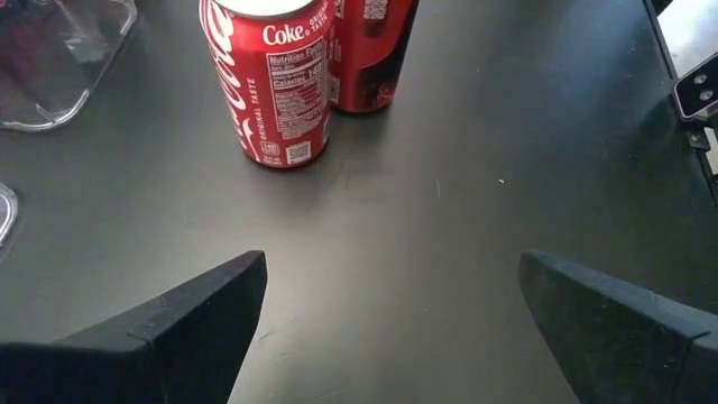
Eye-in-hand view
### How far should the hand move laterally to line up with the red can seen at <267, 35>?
Looks like 5.2 centimetres to the left.

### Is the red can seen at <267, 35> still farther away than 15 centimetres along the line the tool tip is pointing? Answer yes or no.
no

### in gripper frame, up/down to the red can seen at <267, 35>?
Should be 7.2 centimetres up.

